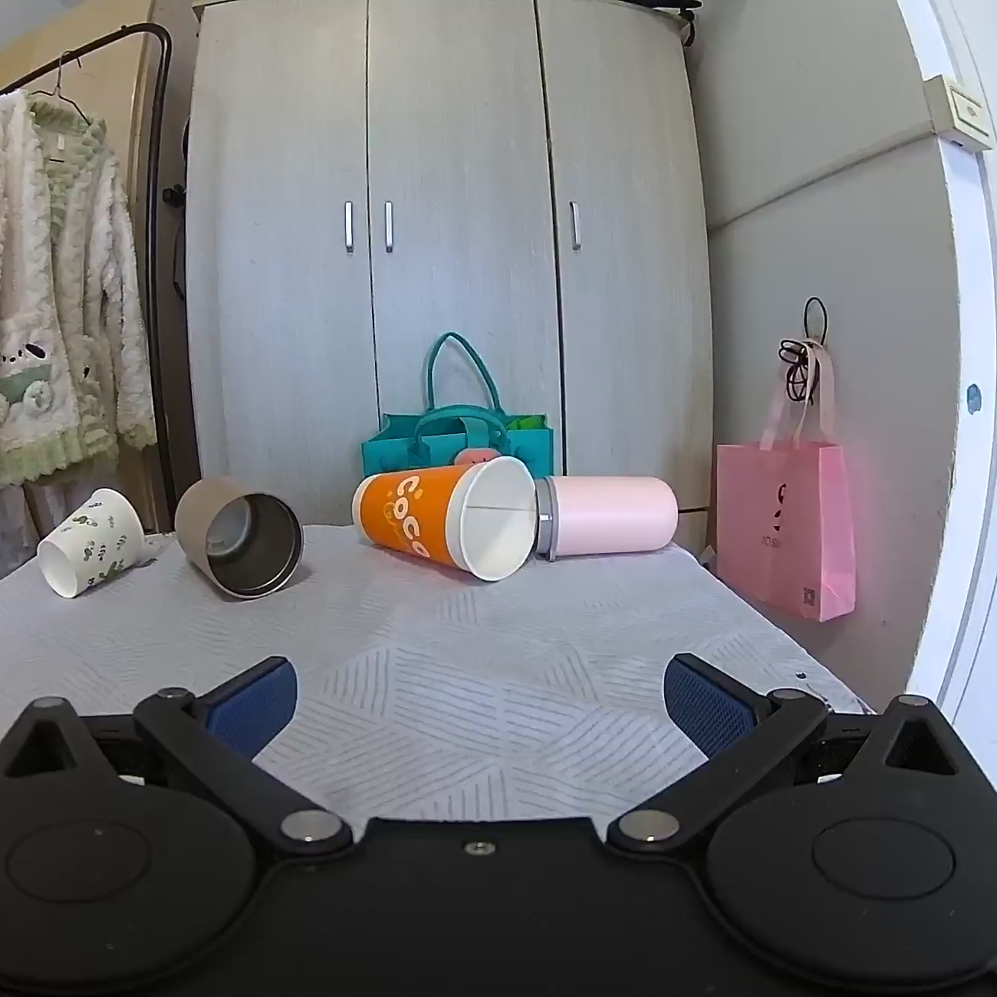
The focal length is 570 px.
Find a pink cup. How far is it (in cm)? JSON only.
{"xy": [584, 514], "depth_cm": 42.1}
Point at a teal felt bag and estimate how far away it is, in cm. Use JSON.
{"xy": [387, 448], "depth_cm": 84.6}
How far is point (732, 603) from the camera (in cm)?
34.7
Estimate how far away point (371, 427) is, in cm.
102.8
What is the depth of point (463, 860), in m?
0.053
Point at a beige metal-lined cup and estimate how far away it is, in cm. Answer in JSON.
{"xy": [238, 534], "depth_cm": 40.2}
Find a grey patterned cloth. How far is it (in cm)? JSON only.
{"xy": [451, 697], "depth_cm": 25.9}
